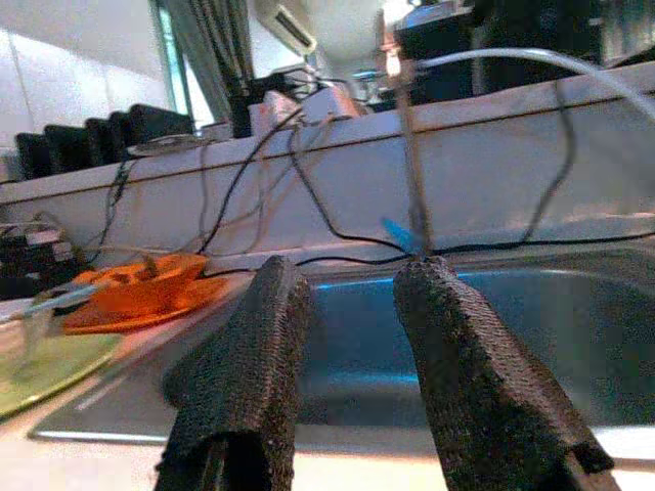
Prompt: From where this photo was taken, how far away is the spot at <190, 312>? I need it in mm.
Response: around 553 millimetres

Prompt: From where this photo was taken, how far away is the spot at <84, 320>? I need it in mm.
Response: around 564 millimetres

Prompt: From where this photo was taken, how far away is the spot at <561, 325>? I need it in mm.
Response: around 499 millimetres

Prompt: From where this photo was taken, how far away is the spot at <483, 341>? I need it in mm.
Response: around 68 millimetres

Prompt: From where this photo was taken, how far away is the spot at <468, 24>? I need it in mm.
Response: around 680 millimetres

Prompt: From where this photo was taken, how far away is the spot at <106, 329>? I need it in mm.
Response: around 519 millimetres

